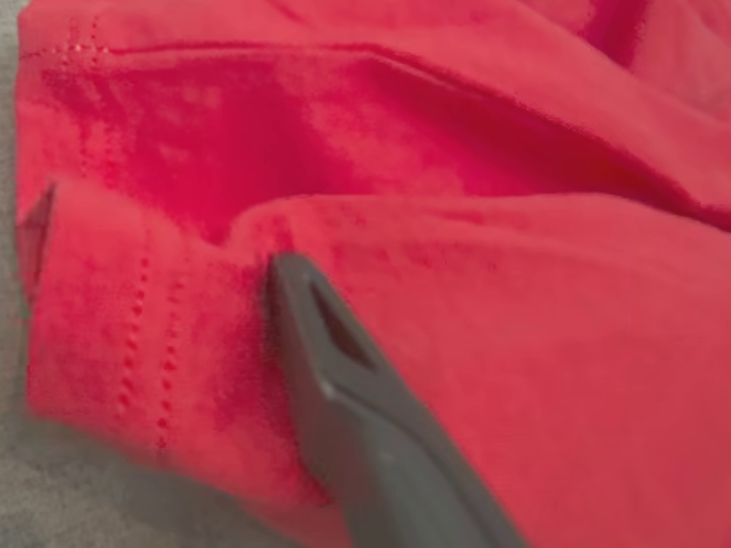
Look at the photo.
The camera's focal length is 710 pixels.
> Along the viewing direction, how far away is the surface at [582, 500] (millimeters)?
111
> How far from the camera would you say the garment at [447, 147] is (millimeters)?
137
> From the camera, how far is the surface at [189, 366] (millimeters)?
98
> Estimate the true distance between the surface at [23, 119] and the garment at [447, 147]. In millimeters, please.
78
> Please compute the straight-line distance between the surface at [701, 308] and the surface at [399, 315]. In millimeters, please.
49
